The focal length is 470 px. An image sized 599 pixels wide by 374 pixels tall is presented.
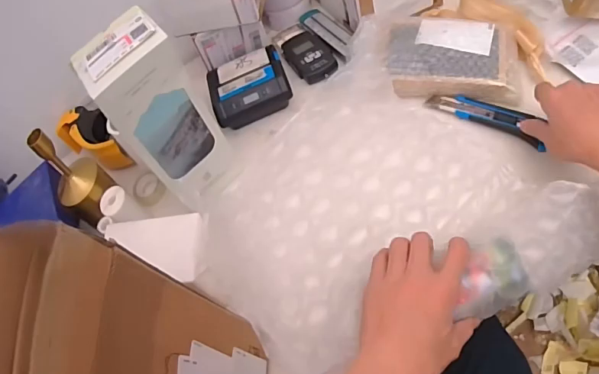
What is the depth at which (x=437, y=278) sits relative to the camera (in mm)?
387

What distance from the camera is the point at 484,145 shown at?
517 millimetres

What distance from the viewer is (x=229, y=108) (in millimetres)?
623

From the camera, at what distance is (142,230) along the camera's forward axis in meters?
0.502

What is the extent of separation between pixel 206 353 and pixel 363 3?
1.610 ft

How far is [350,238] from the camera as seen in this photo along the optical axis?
1.728 feet

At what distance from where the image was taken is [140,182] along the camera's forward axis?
64.5 centimetres

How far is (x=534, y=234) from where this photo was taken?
0.399m

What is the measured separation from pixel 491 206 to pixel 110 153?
0.515 metres

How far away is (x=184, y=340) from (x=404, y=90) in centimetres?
41.0

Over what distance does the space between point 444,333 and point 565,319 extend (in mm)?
855

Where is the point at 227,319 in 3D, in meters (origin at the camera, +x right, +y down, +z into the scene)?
(-0.072, 0.120, 0.425)

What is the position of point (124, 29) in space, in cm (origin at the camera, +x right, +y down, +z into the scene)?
(-18.6, -15.4, 43.6)

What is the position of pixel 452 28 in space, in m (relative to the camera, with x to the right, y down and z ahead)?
(0.200, -0.221, 0.598)

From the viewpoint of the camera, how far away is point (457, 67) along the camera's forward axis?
22.26 inches

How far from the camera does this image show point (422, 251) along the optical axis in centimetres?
40.8
